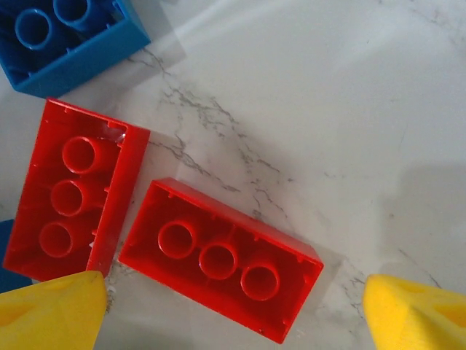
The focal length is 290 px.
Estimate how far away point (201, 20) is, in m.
0.11
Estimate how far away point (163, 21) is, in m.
0.12
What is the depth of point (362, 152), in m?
0.11
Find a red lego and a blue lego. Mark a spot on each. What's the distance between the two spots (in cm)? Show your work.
Red lego: pixel (217, 255), depth ≈ 10.3 cm
Blue lego: pixel (59, 43), depth ≈ 9.8 cm
Offset in the image plane ≈ 9.2 cm
Depth offset = 10.3 − 9.8 = 0.5 cm
Distance = √(offset in the image plane² + depth offset²) = √(9.2² + 0.5²) = 9.2 cm
